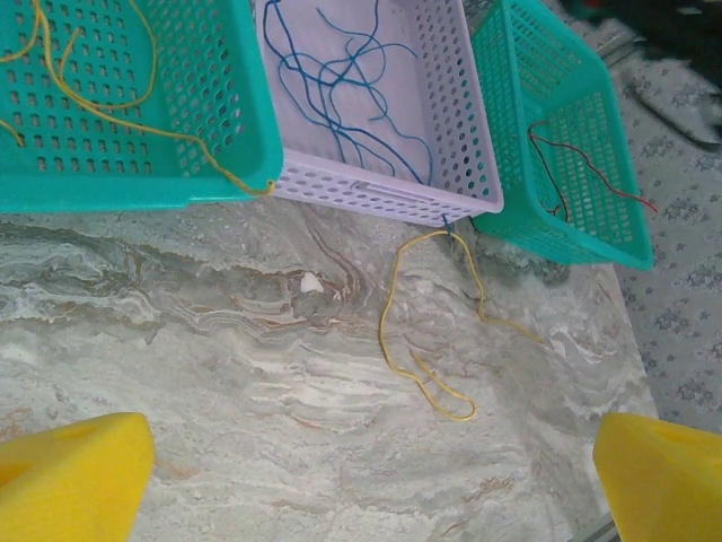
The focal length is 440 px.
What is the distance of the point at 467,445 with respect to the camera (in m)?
0.428

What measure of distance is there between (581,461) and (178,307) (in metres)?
0.492

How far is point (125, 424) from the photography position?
0.086m

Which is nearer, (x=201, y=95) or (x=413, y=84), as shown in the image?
(x=201, y=95)

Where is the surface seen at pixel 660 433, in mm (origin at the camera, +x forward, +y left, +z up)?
(79, -53, -29)

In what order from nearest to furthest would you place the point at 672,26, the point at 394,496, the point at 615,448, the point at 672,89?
the point at 615,448 → the point at 672,26 → the point at 394,496 → the point at 672,89

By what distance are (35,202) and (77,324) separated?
112 millimetres

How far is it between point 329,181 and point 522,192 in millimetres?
219

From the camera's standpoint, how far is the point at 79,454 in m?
0.073

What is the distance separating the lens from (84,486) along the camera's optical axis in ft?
0.242

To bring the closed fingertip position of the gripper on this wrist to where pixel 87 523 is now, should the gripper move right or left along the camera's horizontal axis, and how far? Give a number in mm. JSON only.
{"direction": "left", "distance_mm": 49}

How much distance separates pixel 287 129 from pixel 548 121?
50.1cm

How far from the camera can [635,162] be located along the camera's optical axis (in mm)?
778

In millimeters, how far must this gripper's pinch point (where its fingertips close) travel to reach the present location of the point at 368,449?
292

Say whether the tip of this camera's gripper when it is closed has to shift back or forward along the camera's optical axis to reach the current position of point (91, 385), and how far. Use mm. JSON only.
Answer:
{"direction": "forward", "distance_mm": 171}

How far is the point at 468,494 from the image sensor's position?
0.411m

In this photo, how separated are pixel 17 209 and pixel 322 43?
1.204ft

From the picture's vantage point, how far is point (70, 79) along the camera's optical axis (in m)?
0.301

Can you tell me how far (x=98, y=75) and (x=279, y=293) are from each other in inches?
8.03

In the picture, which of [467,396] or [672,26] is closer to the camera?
[672,26]

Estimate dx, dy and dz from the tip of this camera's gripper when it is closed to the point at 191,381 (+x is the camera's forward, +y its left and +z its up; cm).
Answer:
(20.5, 12.0, -3.9)

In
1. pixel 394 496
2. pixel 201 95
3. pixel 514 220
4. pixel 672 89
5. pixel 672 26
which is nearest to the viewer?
pixel 672 26

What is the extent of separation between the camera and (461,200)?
39.6cm

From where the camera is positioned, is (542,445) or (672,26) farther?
(542,445)

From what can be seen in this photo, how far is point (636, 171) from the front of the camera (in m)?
0.776

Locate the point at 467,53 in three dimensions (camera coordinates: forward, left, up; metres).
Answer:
(0.486, -0.112, 0.241)

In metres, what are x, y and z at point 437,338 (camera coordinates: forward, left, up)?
(0.445, -0.071, -0.067)
